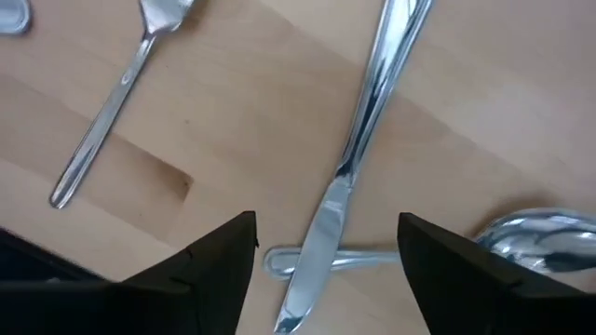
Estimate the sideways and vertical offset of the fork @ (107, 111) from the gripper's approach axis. You'd move 10.8 cm to the left and 3.0 cm up.
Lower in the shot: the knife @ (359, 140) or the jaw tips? In the shot, the jaw tips appear lower than the knife @ (359, 140).
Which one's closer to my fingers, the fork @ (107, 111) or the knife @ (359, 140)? I'd say the knife.
